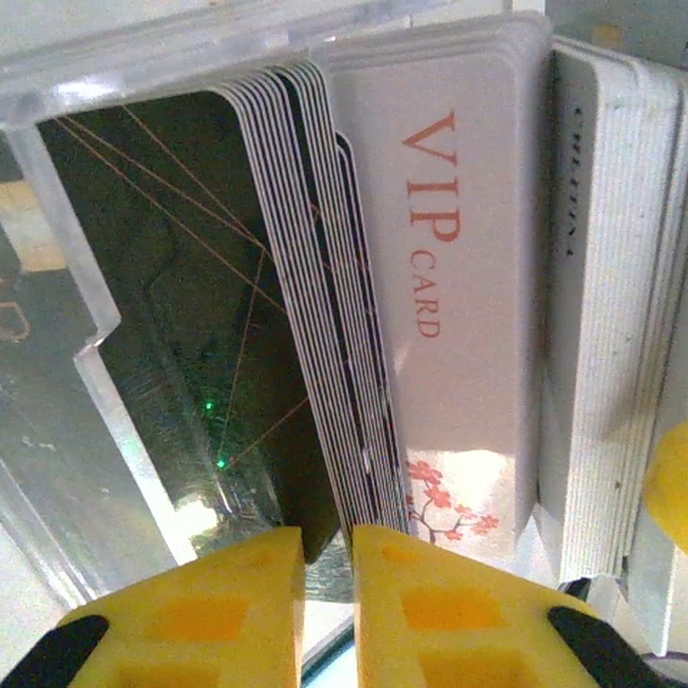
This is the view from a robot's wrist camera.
Q1. Aligning with the white card. Lateral correction? Vertical correction in inches?
A1. Right 0.7 inches / up 1.8 inches.

Q2. How do I get my jaws over to the credit cards? Need all three directions. (in inches)
A2. Left 0.1 inches / up 1.9 inches / back 0.2 inches.

